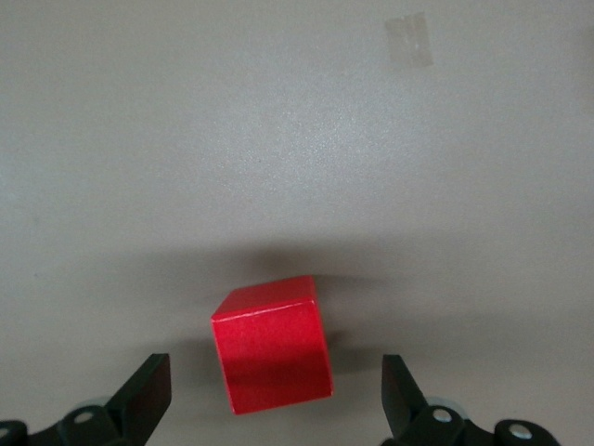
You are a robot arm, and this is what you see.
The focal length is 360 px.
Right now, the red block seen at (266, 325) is 0.019 m from the gripper tips.
